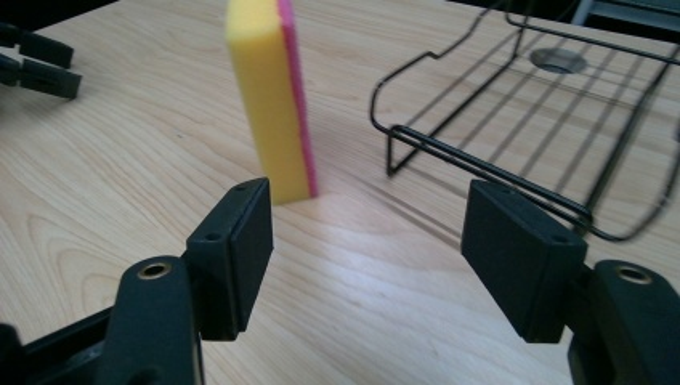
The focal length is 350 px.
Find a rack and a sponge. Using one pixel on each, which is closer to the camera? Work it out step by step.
Rack: at (573, 92), depth ≈ 28.6 cm
Sponge: at (260, 23), depth ≈ 14.3 cm
Comparison: 14.3 < 28.6
Closer to the camera: sponge
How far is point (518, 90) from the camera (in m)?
0.29
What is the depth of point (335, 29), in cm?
38.7
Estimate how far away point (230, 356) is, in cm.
16.0
